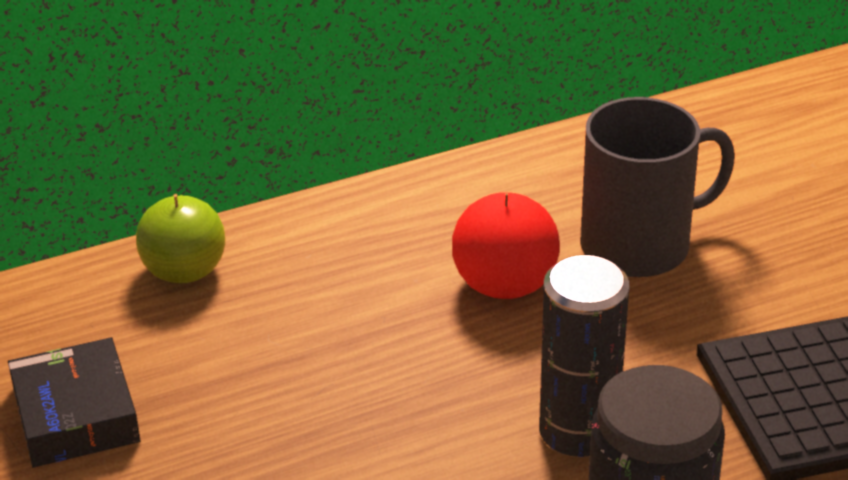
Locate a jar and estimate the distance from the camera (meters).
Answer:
[657, 427], 1.048 meters

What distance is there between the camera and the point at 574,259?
1157mm

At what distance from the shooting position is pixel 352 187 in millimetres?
1446

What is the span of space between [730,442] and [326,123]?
754mm

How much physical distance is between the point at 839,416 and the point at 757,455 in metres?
0.063

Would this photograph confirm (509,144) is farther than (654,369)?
Yes

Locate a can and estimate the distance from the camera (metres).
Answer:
(579, 347), 1.143 metres

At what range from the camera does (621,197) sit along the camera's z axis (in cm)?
131.3

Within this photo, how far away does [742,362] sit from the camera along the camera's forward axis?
125.3 centimetres

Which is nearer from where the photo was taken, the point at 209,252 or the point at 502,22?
the point at 209,252

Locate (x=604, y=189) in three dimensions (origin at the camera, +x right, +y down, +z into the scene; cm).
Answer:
(12.9, -3.6, 131.8)

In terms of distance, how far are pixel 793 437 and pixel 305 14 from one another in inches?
30.00

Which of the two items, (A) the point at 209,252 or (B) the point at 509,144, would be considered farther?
(B) the point at 509,144

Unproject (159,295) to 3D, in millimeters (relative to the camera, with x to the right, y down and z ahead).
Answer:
(-194, 41, 1345)

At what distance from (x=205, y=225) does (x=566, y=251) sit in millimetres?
270

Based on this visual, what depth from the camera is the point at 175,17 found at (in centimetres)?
171.6

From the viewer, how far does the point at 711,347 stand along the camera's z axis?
4.168ft

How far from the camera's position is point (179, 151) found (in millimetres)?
1805

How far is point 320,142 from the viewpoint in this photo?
1.871 metres
